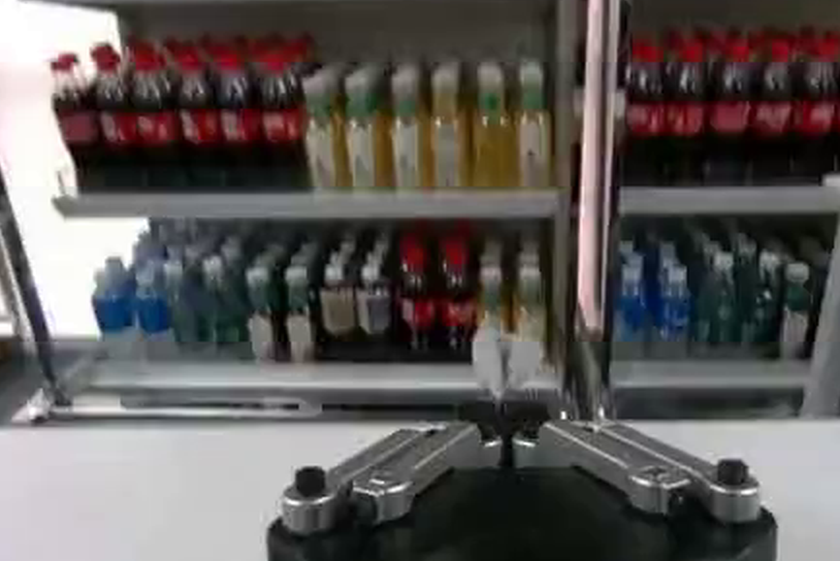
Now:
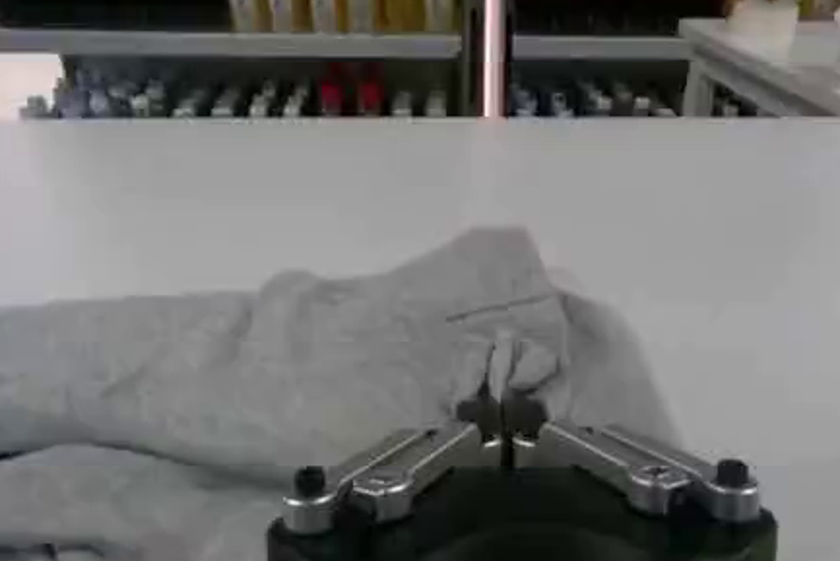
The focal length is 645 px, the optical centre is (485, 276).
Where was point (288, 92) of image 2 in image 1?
[368, 246]
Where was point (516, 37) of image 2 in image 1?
[623, 191]
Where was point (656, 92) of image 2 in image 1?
[786, 245]
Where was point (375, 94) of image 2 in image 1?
[461, 250]
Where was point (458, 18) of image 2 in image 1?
[555, 172]
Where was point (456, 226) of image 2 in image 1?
out of view
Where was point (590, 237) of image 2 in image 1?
out of view
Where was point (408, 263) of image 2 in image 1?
out of view
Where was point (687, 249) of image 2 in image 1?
out of view
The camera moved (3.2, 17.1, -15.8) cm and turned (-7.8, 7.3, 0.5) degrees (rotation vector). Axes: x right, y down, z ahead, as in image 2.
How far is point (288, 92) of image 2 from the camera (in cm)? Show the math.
Same point in image 1: (368, 246)
Lens distortion: small
With the camera's turn undone = (368, 246) rotated by (7.8, -7.3, -0.5) degrees = (277, 156)
Disparity in y = 156 - 92 = 64 px
Pixels from centre = 156 - 276 = -120 px
Depth = (focal length · move down - pixels from centre · move ahead) / disparity = (645 · 17.1 - (-120) · (-15.8)) / 64 = (11029.5 - 1896) / 64 = 9133.5 / 64 = 142.7 cm
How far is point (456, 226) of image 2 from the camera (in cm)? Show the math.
Same point in image 1: out of view, so can't triangulate
Depth by eye ≈ 37.3 cm
